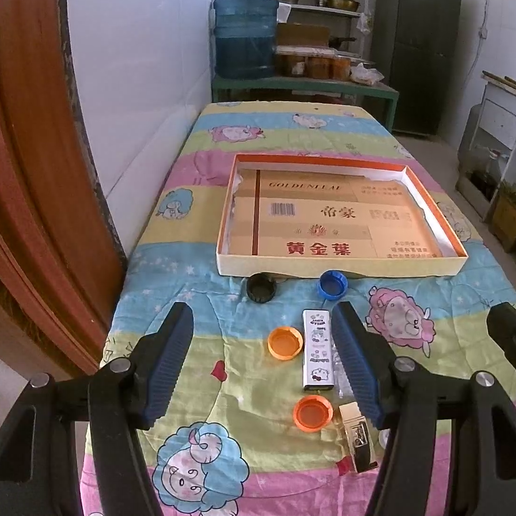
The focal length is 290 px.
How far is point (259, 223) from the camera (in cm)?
37.4
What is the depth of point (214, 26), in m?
0.990
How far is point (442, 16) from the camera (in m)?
1.406
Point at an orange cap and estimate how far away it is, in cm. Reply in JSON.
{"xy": [312, 412], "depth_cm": 19.8}
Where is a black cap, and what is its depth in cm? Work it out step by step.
Pixel: (260, 286)
Edge pixels: (246, 287), (275, 287)
Size in the image = 275 - 246 = 29 px
Actual size ~ 3.0 cm
Distance = focal length * actual size / size in the image = 290 * 3.0 / 29 = 30.0 cm
